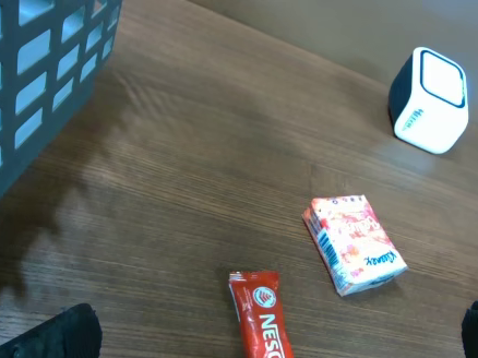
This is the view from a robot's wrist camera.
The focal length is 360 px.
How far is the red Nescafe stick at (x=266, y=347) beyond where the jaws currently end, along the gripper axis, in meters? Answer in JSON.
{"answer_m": 0.069}

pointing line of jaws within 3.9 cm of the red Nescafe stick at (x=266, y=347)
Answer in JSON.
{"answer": false}

